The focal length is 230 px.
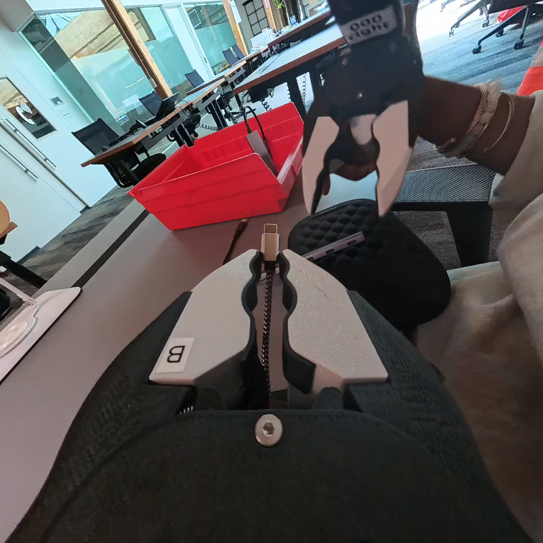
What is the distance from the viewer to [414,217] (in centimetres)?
125.3

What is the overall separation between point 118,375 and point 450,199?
0.413m

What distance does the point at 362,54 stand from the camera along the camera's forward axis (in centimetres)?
20.6

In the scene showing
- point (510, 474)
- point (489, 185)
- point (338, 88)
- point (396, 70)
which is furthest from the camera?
point (489, 185)

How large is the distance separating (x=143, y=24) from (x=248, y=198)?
6.876 meters

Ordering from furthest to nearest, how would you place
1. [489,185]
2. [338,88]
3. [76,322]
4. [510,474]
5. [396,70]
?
1. [76,322]
2. [489,185]
3. [338,88]
4. [396,70]
5. [510,474]

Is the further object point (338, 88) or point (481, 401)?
point (338, 88)

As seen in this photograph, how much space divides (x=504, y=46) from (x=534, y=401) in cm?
375.5

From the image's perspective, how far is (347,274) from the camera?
22.1 cm

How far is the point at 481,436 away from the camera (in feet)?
0.396

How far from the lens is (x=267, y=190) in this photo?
346 millimetres

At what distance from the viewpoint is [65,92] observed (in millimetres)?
4245

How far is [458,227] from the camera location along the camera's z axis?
372 mm

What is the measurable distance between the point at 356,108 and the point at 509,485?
0.272 meters

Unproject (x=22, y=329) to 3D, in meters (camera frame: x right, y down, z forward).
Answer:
(-0.454, 0.104, 0.426)

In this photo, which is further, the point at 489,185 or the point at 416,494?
the point at 489,185

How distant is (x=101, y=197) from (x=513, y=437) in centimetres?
590.4

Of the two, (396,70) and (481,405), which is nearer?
(481,405)

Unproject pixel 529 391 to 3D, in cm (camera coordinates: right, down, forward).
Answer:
(13.4, 6.2, 12.2)

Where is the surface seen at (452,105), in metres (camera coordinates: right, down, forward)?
(0.181, -0.165, 0.230)

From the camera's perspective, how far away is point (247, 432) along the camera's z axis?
5.0 centimetres

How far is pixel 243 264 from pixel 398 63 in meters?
0.219

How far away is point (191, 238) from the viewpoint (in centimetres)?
44.0
